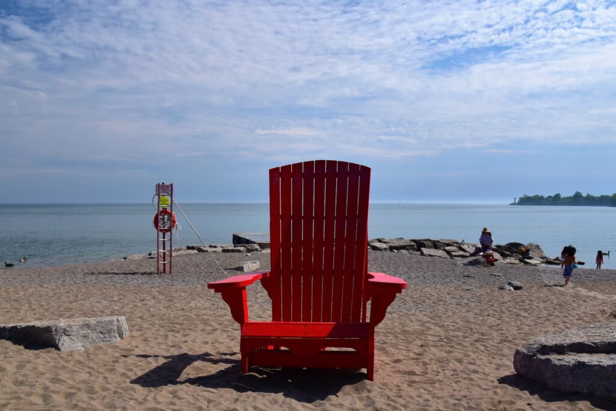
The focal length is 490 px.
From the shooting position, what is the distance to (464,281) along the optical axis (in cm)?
909

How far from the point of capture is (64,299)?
6.61 meters

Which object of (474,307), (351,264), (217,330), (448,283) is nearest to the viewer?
(351,264)

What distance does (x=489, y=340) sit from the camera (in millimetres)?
4570

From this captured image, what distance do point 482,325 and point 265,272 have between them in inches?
106

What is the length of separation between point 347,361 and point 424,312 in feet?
9.58

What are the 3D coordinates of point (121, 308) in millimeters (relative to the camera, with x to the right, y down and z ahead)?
(-2241, 1234, 5938)

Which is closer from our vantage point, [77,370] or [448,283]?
[77,370]

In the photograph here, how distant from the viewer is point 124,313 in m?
5.63

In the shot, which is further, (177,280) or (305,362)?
(177,280)

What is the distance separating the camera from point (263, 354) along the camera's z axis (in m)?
3.40

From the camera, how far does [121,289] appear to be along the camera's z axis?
7711mm

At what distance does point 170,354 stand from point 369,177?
212 centimetres

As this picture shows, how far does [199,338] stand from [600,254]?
15247 mm

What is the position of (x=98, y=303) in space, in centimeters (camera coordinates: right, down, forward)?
(-269, 126, 636)

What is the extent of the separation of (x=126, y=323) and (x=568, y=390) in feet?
11.5

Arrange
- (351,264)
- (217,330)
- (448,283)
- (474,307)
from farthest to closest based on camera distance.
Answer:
(448,283), (474,307), (217,330), (351,264)

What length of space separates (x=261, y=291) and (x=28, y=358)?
13.7 feet

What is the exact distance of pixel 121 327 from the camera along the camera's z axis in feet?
14.1

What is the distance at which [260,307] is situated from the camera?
6.30m

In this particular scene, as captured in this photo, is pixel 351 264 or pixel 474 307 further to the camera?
pixel 474 307

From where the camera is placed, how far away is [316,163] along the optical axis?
3.93m

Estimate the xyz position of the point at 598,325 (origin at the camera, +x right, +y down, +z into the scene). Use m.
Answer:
(2.18, 0.90, 3.71)
